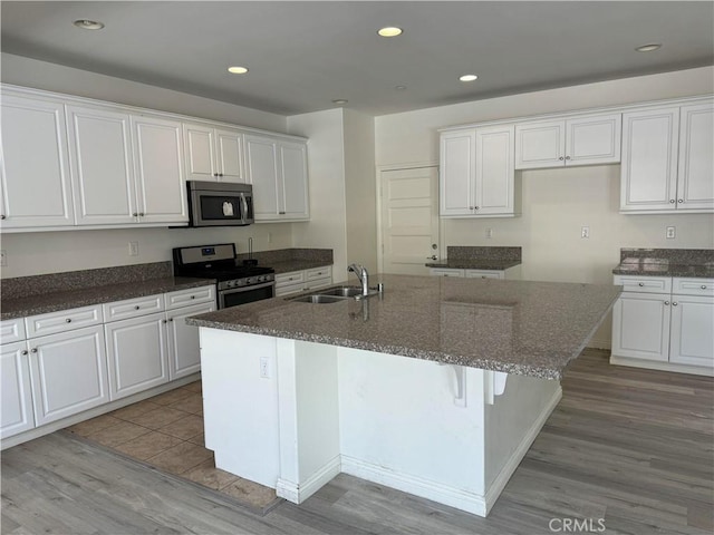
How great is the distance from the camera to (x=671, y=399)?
11.6ft

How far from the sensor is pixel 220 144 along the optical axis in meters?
4.50

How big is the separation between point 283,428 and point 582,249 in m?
3.69

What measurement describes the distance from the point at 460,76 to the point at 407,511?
11.5 feet

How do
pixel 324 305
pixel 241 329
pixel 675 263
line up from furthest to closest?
pixel 675 263 > pixel 324 305 > pixel 241 329

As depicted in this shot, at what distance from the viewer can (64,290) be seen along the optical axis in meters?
3.69

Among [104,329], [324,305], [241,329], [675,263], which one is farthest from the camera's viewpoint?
[675,263]

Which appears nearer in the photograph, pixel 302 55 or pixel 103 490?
pixel 103 490

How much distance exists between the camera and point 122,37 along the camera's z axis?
3105 millimetres

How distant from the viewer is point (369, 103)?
5.17m

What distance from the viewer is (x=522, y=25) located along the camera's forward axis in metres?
3.10

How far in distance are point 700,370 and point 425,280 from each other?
2464mm

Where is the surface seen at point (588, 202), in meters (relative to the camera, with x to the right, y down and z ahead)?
(2.25, -0.63, 4.75)

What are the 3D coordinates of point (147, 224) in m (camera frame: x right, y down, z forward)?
(-1.67, -0.34, 3.90)

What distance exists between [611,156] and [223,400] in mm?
3814

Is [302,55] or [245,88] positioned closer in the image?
[302,55]

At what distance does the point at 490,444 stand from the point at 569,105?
376 centimetres

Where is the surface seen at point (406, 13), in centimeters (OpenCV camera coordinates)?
(29, -149, 287)

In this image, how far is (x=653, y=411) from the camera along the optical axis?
3320 mm

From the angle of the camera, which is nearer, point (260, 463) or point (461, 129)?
point (260, 463)

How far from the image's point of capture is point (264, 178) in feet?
16.5

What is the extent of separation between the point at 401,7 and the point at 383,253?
3.55 meters

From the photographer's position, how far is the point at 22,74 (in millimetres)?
3426
